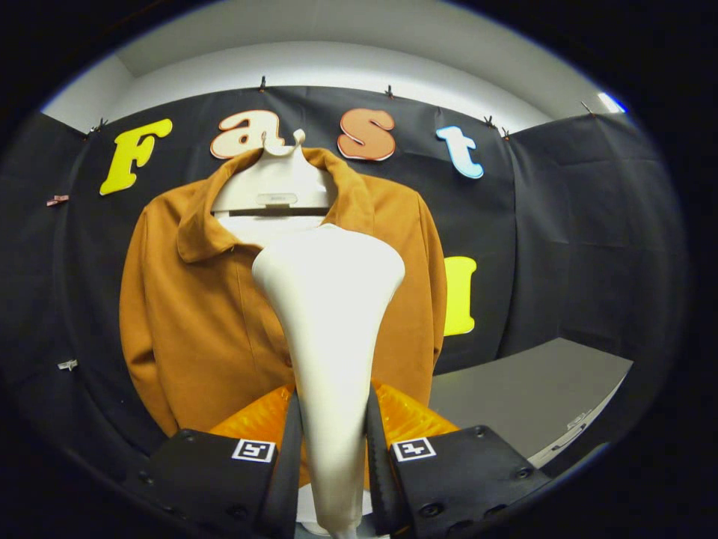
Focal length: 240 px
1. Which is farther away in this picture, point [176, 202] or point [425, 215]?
point [425, 215]
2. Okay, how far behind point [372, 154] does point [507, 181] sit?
roughly 170 mm
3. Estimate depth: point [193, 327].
roughly 209 mm
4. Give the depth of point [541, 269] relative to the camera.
roughly 847 mm
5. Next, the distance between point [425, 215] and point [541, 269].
roughly 876 mm
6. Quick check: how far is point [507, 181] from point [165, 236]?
roughly 1222 mm
